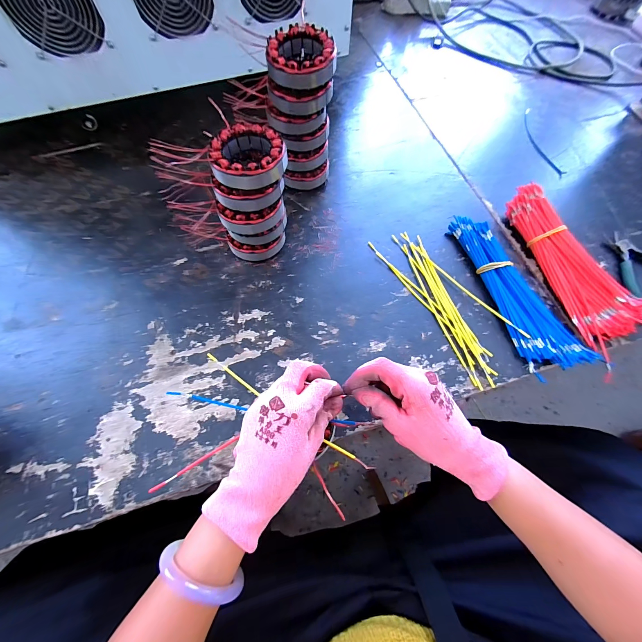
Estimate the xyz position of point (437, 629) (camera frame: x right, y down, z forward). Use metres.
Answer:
(0.120, 0.315, 0.288)

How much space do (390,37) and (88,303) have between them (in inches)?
36.43

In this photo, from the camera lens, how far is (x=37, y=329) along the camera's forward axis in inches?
15.05

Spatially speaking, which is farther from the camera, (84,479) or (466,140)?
(466,140)

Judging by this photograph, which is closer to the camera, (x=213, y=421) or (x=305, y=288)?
(x=213, y=421)

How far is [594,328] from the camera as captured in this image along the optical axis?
14.59 inches

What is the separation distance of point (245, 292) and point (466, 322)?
0.320 metres

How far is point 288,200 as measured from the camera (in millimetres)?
498

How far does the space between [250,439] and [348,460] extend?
0.680 meters

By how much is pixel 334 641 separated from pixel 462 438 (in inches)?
10.70

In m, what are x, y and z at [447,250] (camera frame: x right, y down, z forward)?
(0.201, -0.112, 0.447)

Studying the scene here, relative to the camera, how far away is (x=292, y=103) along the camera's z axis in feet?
1.235

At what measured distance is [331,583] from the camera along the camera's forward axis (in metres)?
0.341

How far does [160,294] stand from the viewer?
0.415 meters

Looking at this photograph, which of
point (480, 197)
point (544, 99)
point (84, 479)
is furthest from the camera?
point (544, 99)

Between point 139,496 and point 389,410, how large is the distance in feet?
0.925

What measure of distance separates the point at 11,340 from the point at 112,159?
36.5cm

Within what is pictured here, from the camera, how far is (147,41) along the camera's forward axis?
46.1 cm

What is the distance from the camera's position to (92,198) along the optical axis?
19.32 inches

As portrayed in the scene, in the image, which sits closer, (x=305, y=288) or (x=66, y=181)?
(x=305, y=288)

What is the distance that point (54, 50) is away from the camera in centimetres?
43.6

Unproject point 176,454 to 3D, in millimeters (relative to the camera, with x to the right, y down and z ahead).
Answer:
(-164, 151, 319)

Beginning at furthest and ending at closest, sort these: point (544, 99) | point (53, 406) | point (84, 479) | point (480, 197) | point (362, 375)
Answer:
point (544, 99) → point (480, 197) → point (53, 406) → point (84, 479) → point (362, 375)
